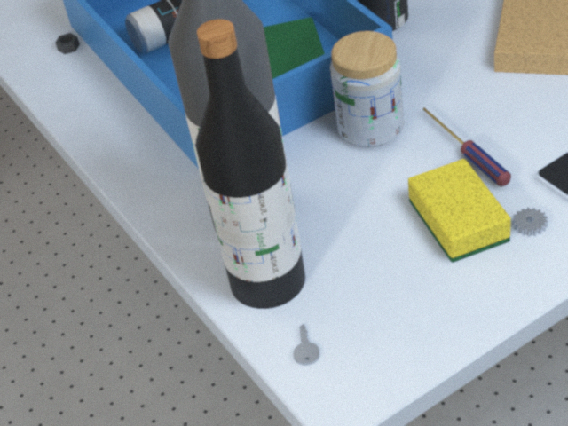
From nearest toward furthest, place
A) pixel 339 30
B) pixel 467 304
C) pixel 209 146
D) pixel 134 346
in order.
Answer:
pixel 209 146 < pixel 467 304 < pixel 339 30 < pixel 134 346

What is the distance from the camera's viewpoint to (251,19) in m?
0.976

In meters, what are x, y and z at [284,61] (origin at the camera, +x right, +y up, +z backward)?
(0.001, 0.177, -1.277)

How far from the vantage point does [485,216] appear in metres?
1.064

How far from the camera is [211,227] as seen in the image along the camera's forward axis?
115.0 cm

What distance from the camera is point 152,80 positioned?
1.223 m

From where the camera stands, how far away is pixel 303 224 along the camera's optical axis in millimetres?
1136

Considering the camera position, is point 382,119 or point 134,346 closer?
point 382,119

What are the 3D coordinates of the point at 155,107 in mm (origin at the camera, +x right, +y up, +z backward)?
(-148, 121, -1263)

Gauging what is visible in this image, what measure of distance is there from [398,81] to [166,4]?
35.6 cm

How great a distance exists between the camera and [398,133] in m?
1.206

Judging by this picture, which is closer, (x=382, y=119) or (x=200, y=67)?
(x=200, y=67)

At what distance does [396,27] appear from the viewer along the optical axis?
1.349 m

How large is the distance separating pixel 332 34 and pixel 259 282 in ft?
1.469

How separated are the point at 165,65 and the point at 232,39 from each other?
501mm

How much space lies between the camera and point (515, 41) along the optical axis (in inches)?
49.70

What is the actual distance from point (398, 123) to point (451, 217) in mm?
171

